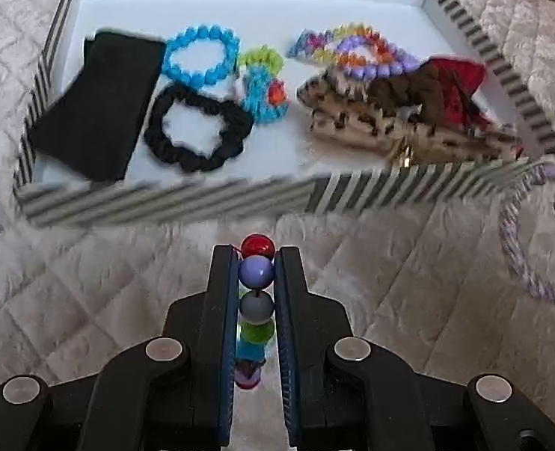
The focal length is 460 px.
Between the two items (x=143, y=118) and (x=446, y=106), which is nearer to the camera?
(x=143, y=118)

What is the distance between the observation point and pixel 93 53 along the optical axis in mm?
233

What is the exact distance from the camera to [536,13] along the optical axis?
1.513 feet

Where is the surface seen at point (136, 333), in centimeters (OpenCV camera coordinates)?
(-6.2, 5.0, 19.8)

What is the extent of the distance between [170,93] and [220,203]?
0.295 feet

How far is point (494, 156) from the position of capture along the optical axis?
0.861 feet

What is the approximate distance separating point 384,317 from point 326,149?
107mm

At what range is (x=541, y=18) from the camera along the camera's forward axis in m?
0.45

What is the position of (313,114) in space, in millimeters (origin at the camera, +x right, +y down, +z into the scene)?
(21, -64, 262)

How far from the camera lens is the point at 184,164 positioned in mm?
240

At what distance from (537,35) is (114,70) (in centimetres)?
43.6

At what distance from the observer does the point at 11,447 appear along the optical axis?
0.06 meters

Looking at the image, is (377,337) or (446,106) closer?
(377,337)

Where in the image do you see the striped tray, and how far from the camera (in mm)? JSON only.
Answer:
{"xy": [258, 191], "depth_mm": 217}

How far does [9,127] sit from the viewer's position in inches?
9.94

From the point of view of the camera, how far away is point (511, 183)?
0.27 metres

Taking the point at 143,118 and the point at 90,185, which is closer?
the point at 90,185

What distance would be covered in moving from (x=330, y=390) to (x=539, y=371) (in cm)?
19.2
